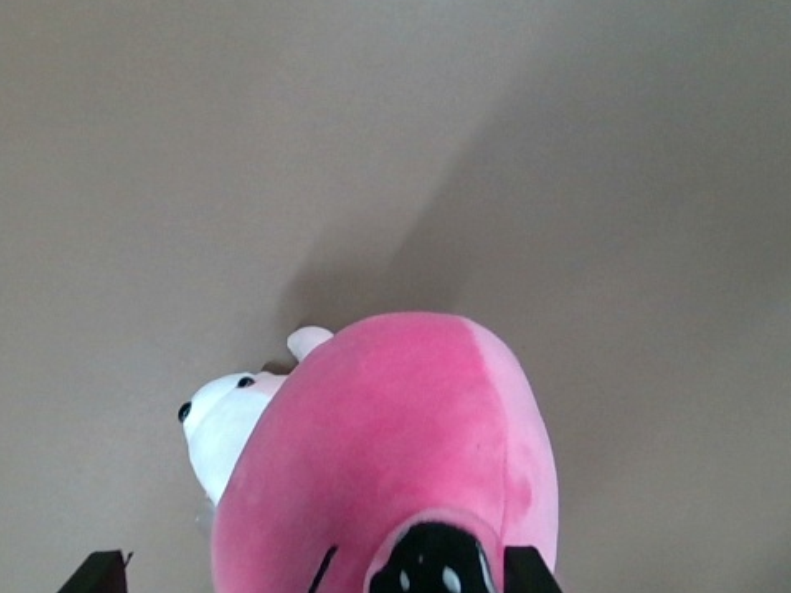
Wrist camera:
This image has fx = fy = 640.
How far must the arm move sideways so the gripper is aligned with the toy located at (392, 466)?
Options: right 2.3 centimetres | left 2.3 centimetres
right 2.3 centimetres
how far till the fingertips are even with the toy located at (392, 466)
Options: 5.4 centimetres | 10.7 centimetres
5.4 centimetres
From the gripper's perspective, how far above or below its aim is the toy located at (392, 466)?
Up 0.5 centimetres
